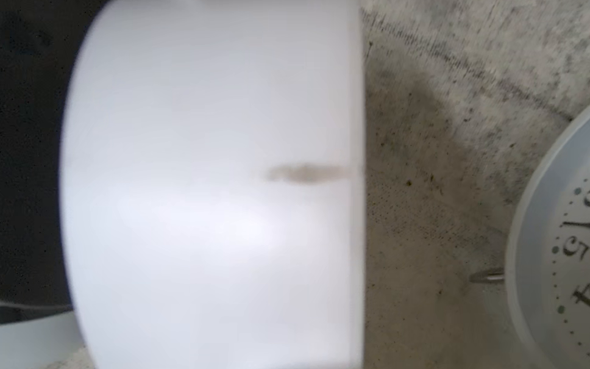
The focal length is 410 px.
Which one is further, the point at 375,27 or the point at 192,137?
the point at 375,27

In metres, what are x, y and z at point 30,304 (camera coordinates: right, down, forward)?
(-0.058, 0.025, 0.097)

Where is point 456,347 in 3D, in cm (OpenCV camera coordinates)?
(6.5, 6.2, 15.2)

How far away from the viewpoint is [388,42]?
0.159m

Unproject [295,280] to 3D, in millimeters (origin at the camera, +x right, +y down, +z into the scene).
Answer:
(0, 13, 57)

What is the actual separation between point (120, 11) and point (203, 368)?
0.056 meters

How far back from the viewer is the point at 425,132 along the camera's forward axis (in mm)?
168

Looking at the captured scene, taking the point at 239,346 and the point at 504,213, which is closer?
the point at 239,346

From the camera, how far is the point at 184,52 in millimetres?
68

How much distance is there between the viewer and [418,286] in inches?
6.34

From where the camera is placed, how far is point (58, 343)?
11.8 centimetres

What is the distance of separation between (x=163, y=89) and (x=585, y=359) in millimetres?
125

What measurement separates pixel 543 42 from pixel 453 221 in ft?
0.230

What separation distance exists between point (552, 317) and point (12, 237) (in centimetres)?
14.7

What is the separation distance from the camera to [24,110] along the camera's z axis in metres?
0.102

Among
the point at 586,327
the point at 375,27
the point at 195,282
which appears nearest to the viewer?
the point at 195,282

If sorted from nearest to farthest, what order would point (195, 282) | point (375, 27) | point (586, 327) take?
point (195, 282) → point (586, 327) → point (375, 27)

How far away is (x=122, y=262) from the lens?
0.061 metres

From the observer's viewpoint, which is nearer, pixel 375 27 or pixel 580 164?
pixel 580 164

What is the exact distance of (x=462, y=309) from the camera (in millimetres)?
158

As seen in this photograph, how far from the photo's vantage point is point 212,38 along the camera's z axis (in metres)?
0.069
